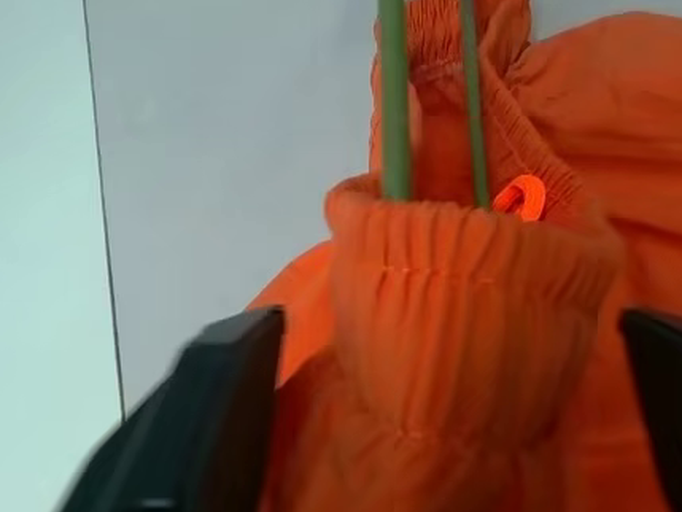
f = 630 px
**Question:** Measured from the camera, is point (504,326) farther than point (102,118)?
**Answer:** no

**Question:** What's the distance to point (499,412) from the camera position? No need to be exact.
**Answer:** 8 centimeters

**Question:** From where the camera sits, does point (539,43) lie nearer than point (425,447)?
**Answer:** no

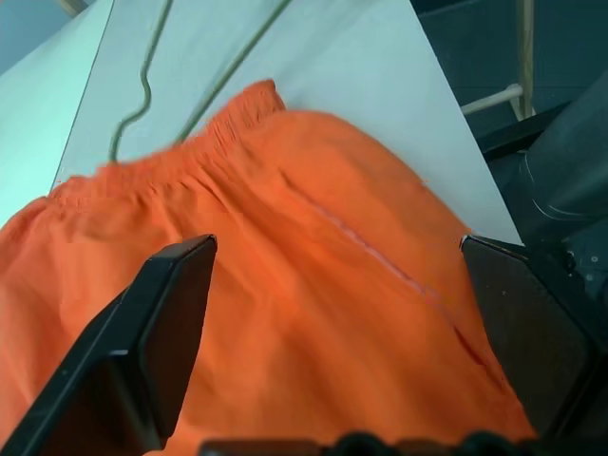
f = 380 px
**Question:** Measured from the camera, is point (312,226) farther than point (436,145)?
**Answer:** no

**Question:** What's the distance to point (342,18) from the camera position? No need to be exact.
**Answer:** 27 centimeters

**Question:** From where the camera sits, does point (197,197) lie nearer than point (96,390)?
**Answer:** no

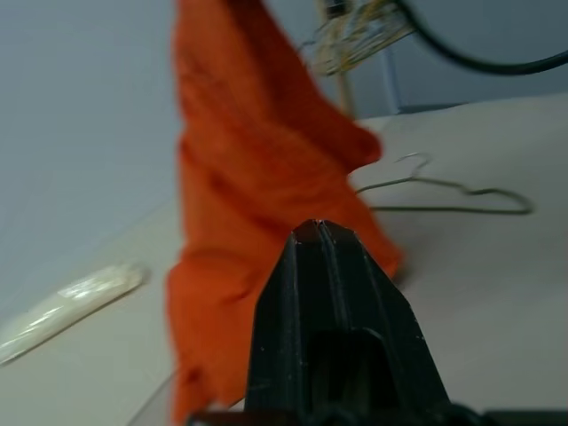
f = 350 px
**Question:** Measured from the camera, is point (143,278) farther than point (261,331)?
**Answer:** yes

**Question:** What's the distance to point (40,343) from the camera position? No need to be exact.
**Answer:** 48 centimeters

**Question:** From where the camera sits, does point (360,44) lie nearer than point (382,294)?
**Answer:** no

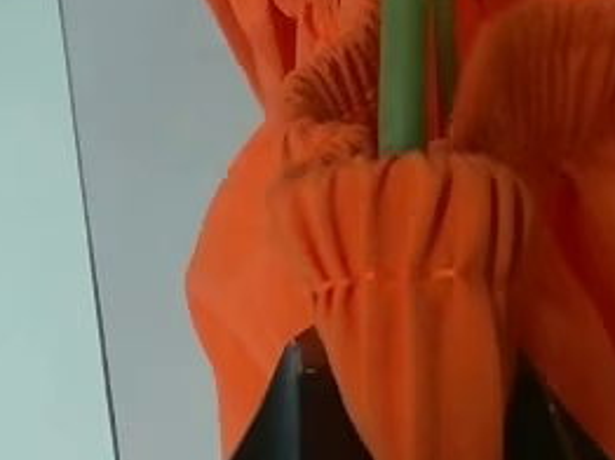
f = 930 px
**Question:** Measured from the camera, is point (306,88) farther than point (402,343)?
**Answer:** yes

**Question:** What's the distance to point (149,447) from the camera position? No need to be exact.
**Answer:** 34 centimeters

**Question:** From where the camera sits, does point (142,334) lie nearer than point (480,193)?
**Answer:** no

